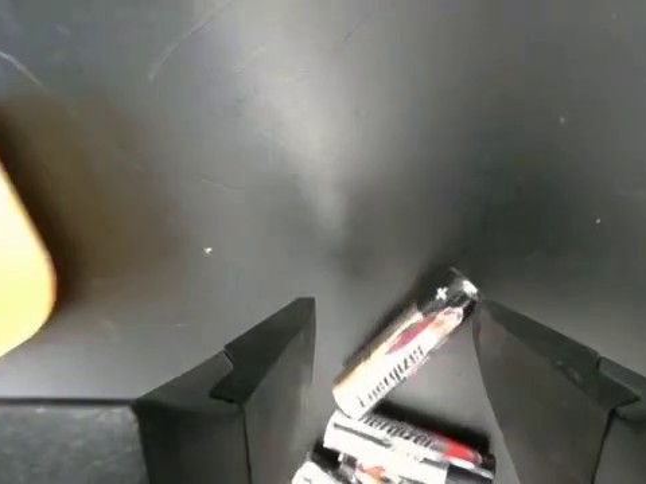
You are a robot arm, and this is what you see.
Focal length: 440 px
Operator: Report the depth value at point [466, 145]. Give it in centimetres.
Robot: About 11.6 cm from the camera.
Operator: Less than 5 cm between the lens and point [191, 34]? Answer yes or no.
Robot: No.
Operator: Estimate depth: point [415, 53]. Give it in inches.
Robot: 4.5 in from the camera.
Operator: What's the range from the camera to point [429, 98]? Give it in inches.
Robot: 4.6 in, roughly.
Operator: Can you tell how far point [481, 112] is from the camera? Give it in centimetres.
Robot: Roughly 11.4 cm.
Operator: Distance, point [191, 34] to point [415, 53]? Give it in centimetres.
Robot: Looks like 6.5 cm.
